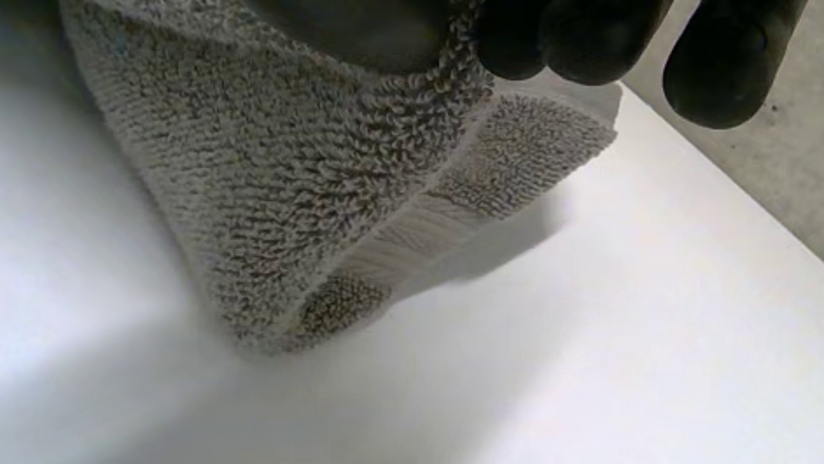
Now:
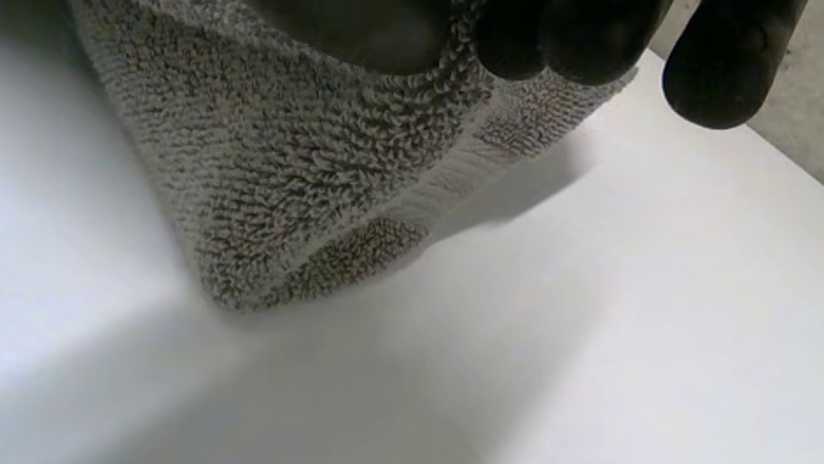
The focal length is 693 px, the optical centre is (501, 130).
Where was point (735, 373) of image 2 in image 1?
[695, 444]
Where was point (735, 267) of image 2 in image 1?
[705, 330]
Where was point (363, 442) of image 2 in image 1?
out of view
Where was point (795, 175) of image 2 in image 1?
[773, 232]
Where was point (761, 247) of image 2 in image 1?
[733, 309]
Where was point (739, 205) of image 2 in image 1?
[714, 264]
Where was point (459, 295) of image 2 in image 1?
[422, 357]
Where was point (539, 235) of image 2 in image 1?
[509, 295]
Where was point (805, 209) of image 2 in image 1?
[781, 268]
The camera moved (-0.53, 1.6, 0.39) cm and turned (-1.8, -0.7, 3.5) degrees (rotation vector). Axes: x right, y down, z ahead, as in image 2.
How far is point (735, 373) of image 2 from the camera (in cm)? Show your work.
Same point in image 1: (695, 444)
Lens distortion: small
With the camera's turn undone = (695, 444) rotated by (1.8, 0.7, -3.5) degrees = (720, 407)
Shift in y = 407 - 373 = 34 px
Pixels from centre = 407 - 130 = 277 px
Depth = (focal length * move down - pixels from centre * move ahead) / shift = (693 * 1.6 - 277 * 0.39) / 34 = (1108.8 - 108.03) / 34 = 1000.77 / 34 = 29.4 cm
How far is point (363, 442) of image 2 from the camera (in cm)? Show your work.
Same point in image 1: out of view, so can't triangulate
Depth: about 17.9 cm
